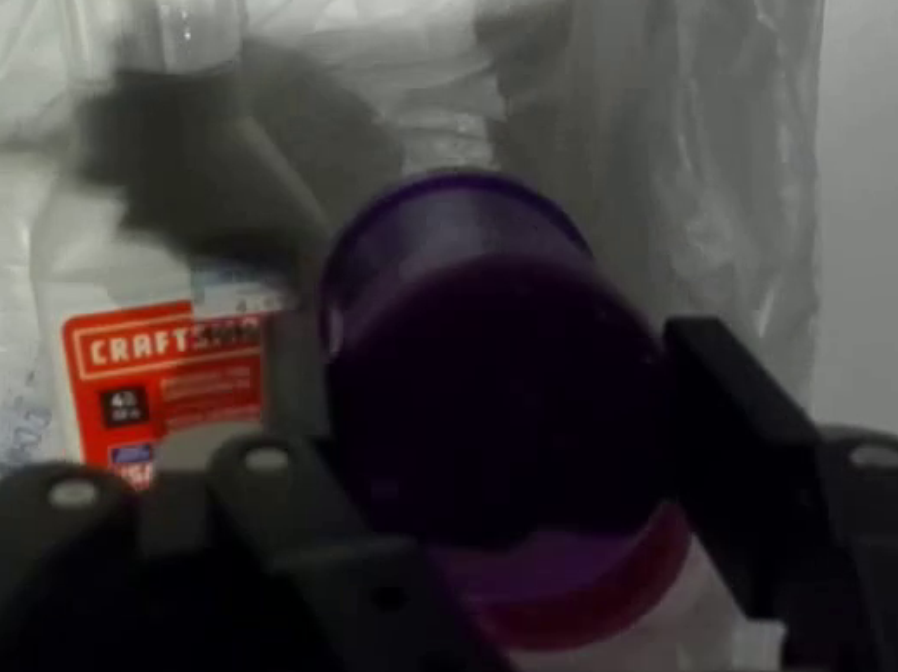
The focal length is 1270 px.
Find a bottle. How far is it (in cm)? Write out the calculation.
Pixel: (179, 236)
Opposite edges: (40, 214), (321, 214)
Span in pixels = 321 - 40 = 281 px
Real span ≈ 5.6 cm
Distance = focal length * real span / span in pixels = 1270 * 5.6 / 281 = 25.3 cm
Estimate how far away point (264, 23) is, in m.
0.244
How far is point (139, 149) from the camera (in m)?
0.247
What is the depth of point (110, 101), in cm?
24.5
